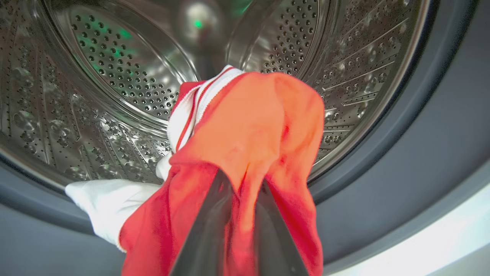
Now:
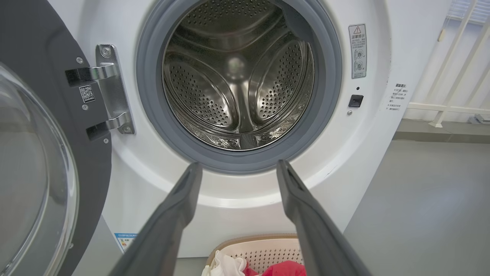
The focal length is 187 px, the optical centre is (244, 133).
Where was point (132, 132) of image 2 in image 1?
out of view
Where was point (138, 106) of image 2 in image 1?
out of view
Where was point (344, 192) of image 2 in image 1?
out of view
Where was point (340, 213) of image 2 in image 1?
out of view
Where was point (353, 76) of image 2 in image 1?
out of view
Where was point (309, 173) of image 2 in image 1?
out of view
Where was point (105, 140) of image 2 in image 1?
out of view
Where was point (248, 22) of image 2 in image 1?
out of view
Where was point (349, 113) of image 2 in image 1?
out of view
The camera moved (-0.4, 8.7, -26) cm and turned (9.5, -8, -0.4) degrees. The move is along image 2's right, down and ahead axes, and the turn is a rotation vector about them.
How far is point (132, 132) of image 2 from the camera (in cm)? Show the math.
In image 1: out of view, so can't triangulate
Depth by eye ≈ 30.9 cm
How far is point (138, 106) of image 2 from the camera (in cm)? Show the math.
In image 1: out of view, so can't triangulate
Depth by eye ≈ 29.0 cm
